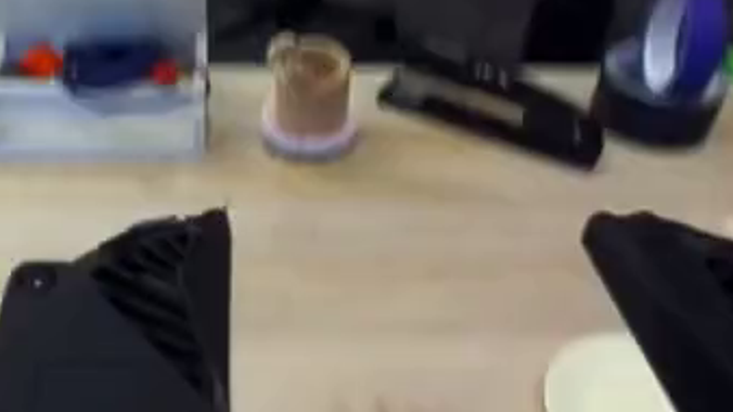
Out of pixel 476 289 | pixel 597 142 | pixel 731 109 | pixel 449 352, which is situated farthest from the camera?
pixel 731 109

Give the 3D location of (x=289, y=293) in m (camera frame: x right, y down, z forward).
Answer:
(-0.051, 0.058, 0.523)

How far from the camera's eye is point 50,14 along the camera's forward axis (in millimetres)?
620

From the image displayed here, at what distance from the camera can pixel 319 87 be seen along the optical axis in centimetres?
59.5

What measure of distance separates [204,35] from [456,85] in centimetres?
21.5

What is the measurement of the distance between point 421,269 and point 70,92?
300 mm

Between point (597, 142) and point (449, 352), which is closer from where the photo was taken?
point (449, 352)

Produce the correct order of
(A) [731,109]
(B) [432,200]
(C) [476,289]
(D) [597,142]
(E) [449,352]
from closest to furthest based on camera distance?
1. (E) [449,352]
2. (C) [476,289]
3. (B) [432,200]
4. (D) [597,142]
5. (A) [731,109]

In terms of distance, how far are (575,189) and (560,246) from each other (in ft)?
0.227

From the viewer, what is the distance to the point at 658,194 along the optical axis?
2.111 feet

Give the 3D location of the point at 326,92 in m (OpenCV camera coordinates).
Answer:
(-0.031, -0.087, 0.602)

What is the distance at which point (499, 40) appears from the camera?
8.075 feet

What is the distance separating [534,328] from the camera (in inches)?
20.75

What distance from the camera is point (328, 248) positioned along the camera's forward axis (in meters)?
0.559

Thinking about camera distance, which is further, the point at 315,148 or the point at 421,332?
the point at 315,148

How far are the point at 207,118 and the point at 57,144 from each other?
122 millimetres

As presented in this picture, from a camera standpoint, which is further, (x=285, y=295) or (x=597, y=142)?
(x=597, y=142)

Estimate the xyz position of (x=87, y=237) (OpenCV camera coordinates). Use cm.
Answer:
(-19.7, 2.3, 53.9)

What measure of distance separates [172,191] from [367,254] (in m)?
0.155

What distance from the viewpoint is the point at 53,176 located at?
1.912ft

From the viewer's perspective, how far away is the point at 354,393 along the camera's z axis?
47.2 cm

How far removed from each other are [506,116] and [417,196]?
0.113 metres

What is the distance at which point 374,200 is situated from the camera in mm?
602
